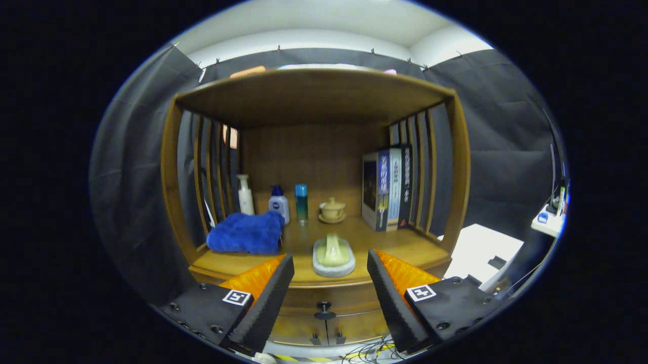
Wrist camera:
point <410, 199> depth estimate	426 mm.
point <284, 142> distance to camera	544 mm.
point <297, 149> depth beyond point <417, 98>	286 mm.
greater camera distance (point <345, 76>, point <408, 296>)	Point <345, 76>.
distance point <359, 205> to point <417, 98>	455 mm.
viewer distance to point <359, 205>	605 mm.
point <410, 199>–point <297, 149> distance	409 mm.
